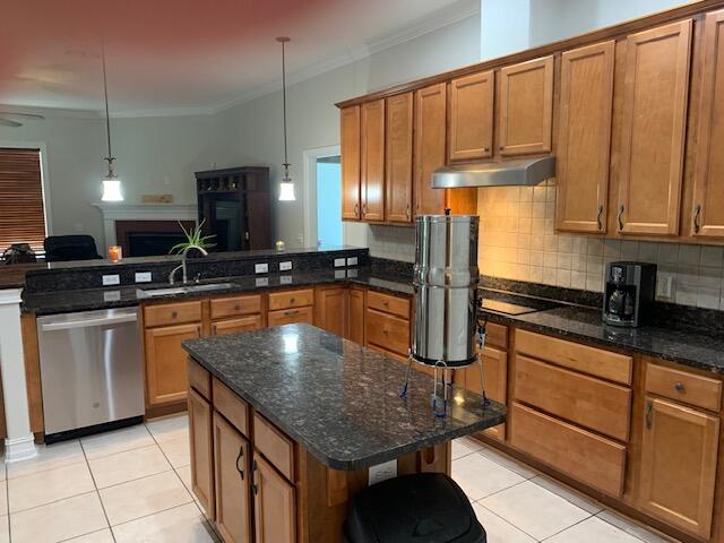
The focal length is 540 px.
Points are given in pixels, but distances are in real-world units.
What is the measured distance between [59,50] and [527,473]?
5417mm

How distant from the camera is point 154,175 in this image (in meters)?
8.91

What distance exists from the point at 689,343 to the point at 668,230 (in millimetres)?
545

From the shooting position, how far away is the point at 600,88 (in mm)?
2812

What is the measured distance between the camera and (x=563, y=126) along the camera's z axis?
3016 mm

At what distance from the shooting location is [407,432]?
157 cm

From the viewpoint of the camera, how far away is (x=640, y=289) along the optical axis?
2775 millimetres

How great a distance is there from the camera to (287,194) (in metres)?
4.96

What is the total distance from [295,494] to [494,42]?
10.2ft

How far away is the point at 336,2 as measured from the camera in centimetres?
395

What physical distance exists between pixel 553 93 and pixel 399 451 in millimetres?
2401

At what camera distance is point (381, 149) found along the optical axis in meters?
4.46

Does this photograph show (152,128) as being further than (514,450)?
Yes

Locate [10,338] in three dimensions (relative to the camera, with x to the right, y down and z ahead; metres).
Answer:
(-2.14, 0.41, 3.26)

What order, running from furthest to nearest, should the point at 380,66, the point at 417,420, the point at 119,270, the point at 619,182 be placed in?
the point at 380,66 > the point at 119,270 > the point at 619,182 > the point at 417,420

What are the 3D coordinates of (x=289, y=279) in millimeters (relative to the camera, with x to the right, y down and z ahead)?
(-607, 71, 4453)

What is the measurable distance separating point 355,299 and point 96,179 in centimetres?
618

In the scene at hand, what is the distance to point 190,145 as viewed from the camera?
8.87 meters

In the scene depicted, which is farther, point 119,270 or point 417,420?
point 119,270

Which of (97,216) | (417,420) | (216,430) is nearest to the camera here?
(417,420)

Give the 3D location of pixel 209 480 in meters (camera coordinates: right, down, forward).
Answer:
(-0.67, 0.92, 2.37)

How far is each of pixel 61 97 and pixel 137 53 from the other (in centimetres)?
296
